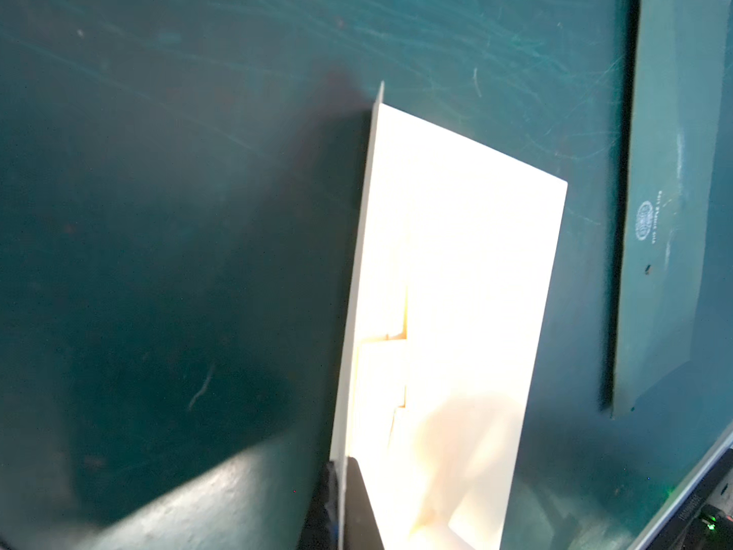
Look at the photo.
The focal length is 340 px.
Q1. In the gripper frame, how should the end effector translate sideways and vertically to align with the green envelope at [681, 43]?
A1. The sideways and vertical offset from the gripper's axis to the green envelope at [681, 43] is 0.181 m right and 0.105 m up.

